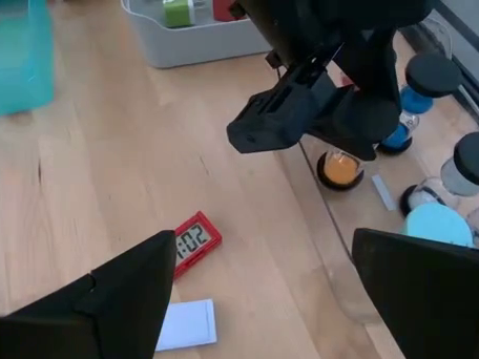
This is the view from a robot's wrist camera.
Along where the gripper points, the separation between its tips and the red clock near (191,241) is 18 cm.
Along where the gripper points, the separation between its tips and the white block near (183,322) is 13 cm.
In the camera picture, the vertical way to aim at the white block near (183,322) is down.
Relative to the gripper, the red clock near (191,241) is on the left.
